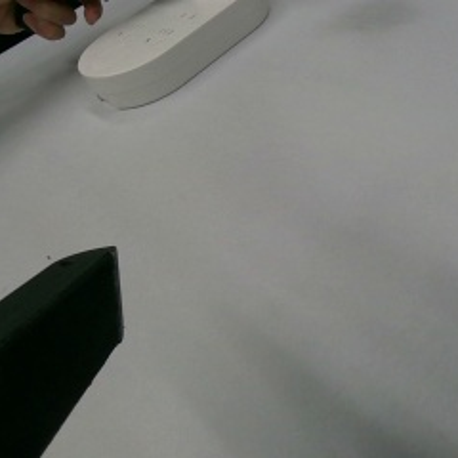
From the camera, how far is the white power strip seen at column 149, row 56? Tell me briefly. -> Estimated at 29.7 centimeters.
